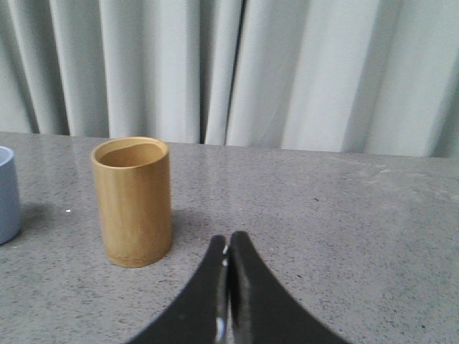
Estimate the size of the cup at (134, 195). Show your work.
Real size ≈ 14.7 cm
Endpoints: (127, 137), (143, 265)
Size in the image = sqrt((143 - 127)^2 + (265 - 137)^2) = 129 px
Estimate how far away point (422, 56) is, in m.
0.638
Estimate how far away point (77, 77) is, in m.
0.699
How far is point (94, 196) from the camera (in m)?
0.531
